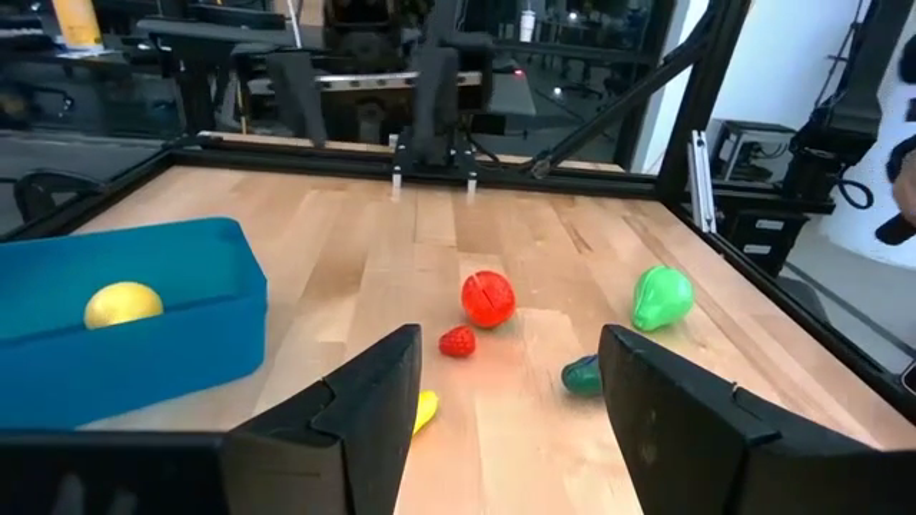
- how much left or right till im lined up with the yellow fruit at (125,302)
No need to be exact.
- Left 24 centimeters.
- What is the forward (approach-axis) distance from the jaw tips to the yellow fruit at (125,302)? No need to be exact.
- 18 centimeters.
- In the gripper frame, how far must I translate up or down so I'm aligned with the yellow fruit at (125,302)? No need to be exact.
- Down 7 centimeters.
